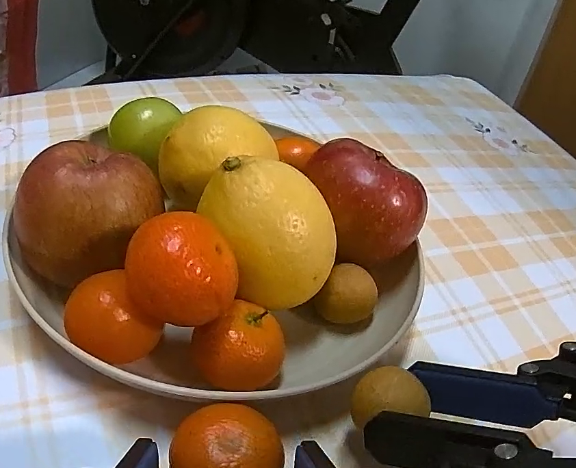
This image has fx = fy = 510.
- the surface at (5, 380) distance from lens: 0.174 meters
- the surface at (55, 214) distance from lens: 0.179 meters
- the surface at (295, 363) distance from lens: 0.207 meters
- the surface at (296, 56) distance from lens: 1.211 meters
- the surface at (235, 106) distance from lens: 0.386 meters
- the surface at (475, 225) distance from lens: 0.328 meters
